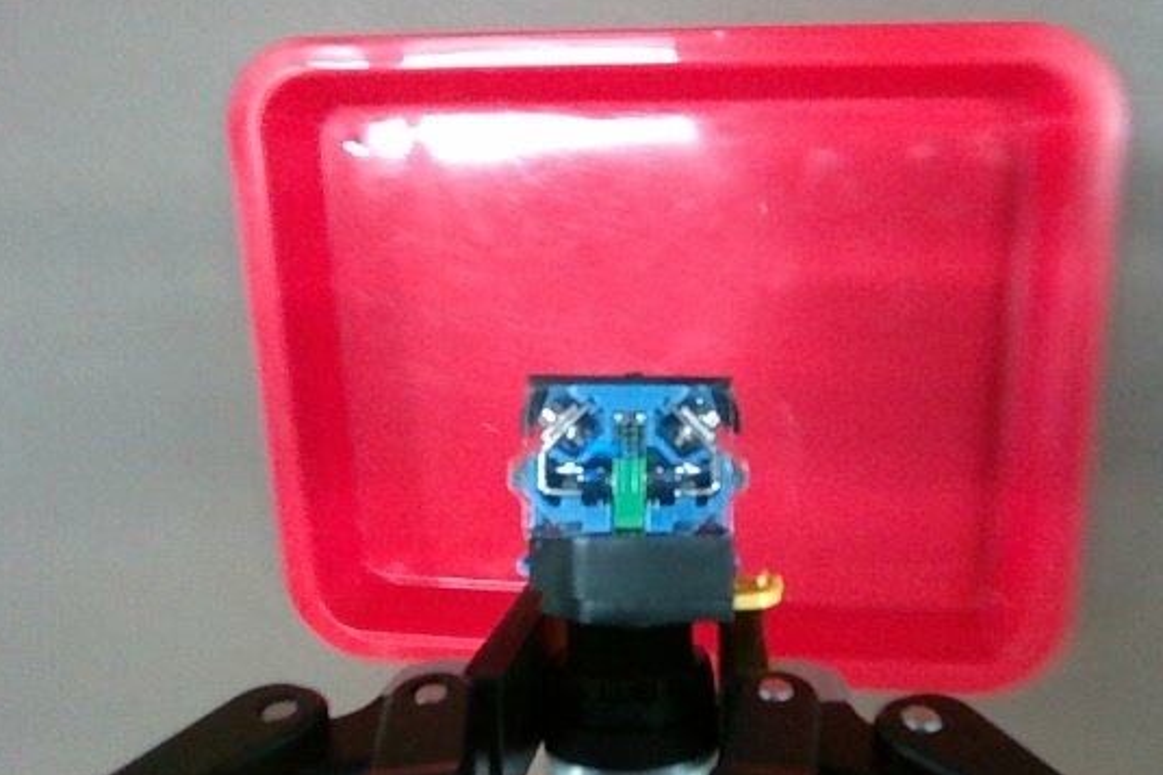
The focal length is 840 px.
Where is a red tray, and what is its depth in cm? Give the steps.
Pixel: (858, 222)
Endpoints: (260, 366), (1097, 355)
Span in the image = √((1097 − 260)² + (366 − 355)²) = 837 px
Physical span ≈ 33.2 cm
Depth = focal length × physical span / span in the image = 840 × 33.2 / 837 = 33.3 cm
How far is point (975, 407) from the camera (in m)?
0.35
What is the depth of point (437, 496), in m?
0.38
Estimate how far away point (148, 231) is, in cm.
36.8
